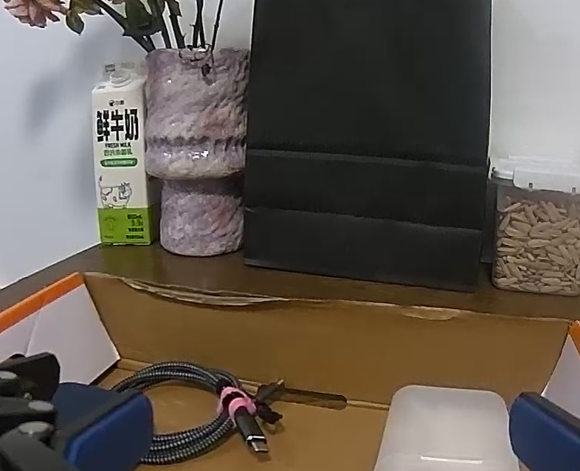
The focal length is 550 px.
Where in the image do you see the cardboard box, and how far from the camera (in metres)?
[332,323], 0.326 metres

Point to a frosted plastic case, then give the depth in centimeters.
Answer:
(443, 463), 21.5 centimeters

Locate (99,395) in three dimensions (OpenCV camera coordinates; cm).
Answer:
(-10.7, 8.8, 28.5)

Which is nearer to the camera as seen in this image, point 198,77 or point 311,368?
point 311,368

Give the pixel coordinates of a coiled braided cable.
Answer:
(192, 396)

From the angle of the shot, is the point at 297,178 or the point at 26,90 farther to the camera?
the point at 26,90

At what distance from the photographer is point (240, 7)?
2.179ft

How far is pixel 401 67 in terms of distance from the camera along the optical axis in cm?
51.2

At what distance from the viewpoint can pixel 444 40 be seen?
486mm

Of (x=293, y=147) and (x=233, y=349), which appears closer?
(x=233, y=349)

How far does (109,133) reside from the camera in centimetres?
66.4

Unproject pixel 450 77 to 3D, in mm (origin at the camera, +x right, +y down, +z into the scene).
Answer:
(150, -152, 492)

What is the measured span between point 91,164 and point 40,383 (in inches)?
27.21

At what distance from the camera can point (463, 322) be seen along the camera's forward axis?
0.991 ft

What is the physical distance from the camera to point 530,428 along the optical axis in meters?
0.114

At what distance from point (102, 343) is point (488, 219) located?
1.269 feet

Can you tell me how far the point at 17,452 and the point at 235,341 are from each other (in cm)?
27.6

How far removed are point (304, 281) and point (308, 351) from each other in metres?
0.231

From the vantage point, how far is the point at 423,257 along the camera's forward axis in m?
0.539

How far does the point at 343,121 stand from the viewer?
0.547 meters
